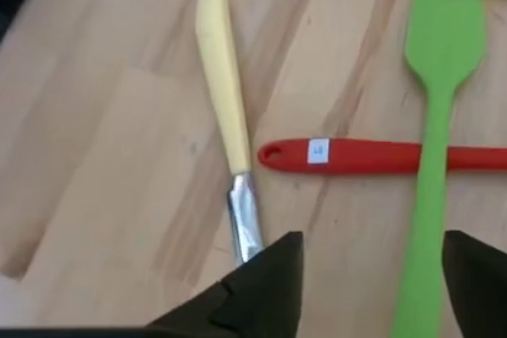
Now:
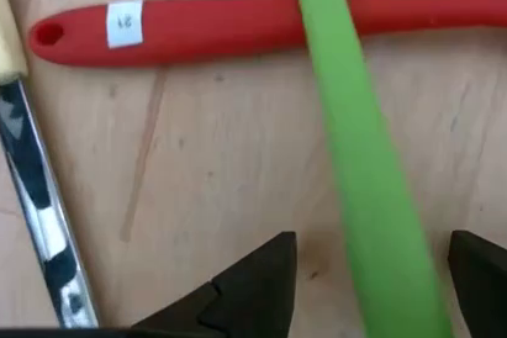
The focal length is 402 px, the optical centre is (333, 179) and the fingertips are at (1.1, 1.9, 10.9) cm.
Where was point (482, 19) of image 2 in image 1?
out of view
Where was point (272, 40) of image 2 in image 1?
[398, 167]
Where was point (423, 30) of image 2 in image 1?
[486, 169]
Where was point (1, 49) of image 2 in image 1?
[243, 156]
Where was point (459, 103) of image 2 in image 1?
out of view
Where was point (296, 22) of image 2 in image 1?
[416, 159]
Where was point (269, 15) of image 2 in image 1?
[401, 154]
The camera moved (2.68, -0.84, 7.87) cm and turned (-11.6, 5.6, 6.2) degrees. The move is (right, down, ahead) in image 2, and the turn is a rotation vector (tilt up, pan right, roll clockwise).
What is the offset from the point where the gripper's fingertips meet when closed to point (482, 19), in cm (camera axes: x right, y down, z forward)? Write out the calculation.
Match in image 1: out of view, so can't triangulate
Depth by eye ~ 10.3 cm
Right of the camera = (x - centre x) * depth / focal length = (482 - 333) * 10.3 / 402 = 3.8 cm
Down from the camera = (y - centre y) * depth / focal length = (19 - 179) * 10.3 / 402 = -4.1 cm
From the fingertips = (right, down, depth) - fingertips = (3.8, -4.1, 10.3) - (1.1, 1.9, 10.9) = (2.7, -6.0, -0.6) cm
Between the fingers? no
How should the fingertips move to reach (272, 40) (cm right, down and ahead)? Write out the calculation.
Match in image 1: (398, 167)
Lens distortion: small
Corrected for the turn = (398, 167) rotated by (11.6, -5.6, -6.2) degrees = (353, 80)
Disparity in x = 353 - 272 = 81 px
Pixels from centre = 353 - 333 = 20 px
Depth = (focal length * move right - pixels from centre * move ahead) / disparity = (402 * 2.68 - 20 * 7.87) / 81 = (1077.36 - 157.4) / 81 = 919.96 / 81 = 11.4 cm
Right of the camera = (x - centre x) * depth / focal length = (272 - 333) * 11.4 / 402 = -1.7 cm
Down from the camera = (y - centre y) * depth / focal length = (40 - 179) * 11.4 / 402 = -3.9 cm
From the fingertips = (right, down, depth) - fingertips = (-1.7, -3.9, 11.4) - (1.1, 1.9, 10.9) = (-2.8, -5.8, 0.5) cm
Between the fingers? no
